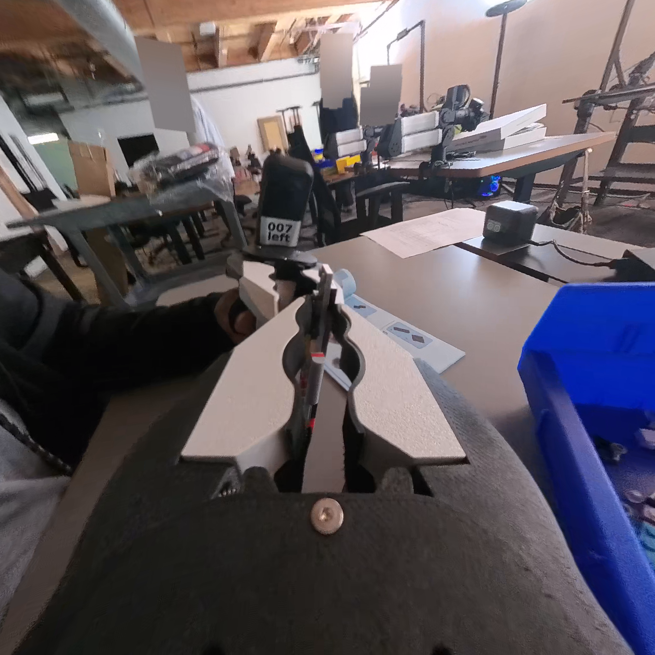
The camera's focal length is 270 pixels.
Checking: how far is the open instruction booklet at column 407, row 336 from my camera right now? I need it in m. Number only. 0.330
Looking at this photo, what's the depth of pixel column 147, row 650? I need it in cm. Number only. 3.7
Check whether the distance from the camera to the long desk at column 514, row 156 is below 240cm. Yes.
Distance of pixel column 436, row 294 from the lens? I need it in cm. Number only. 39.8
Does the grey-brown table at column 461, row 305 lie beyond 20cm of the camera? Yes.
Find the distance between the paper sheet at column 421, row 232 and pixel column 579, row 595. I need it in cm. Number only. 64.9
